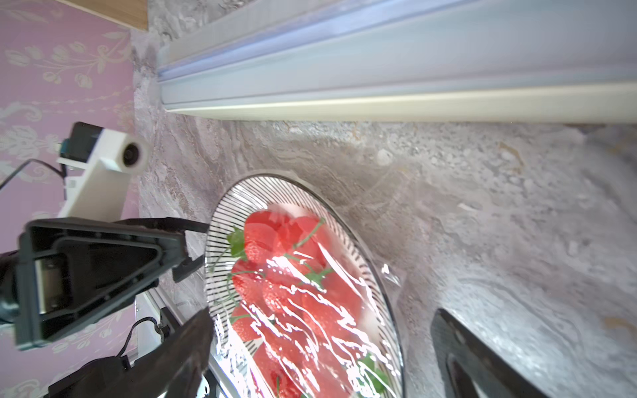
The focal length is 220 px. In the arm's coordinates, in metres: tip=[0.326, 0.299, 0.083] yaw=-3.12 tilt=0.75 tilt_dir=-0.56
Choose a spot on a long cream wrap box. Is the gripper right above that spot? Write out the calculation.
Long cream wrap box: at (379, 68)
Going straight down, the gripper lands at: (356, 292)
Gap right in the picture ≈ 0.020 m
Gap up in the picture ≈ 0.095 m
Picture right, in the arm's axes = (cos(yaw), sin(yaw)) = (cos(-3.12), sin(-3.12)) = (-1.000, -0.022)
Picture up, in the arm's axes = (-sin(yaw), cos(yaw)) = (0.022, -1.000)
Move = gap right * picture right + gap up * picture up = 0.020 * (-1.000, -0.022) + 0.095 * (0.022, -1.000) = (-0.018, -0.095) m
Target = tip + move = (0.326, 0.299) + (-0.018, -0.095) = (0.308, 0.204) m
Distance to move = sqrt((-0.018)^2 + (-0.095)^2) = 0.097 m
Lined up (within 0.02 m)? 0.097 >= 0.02, so no
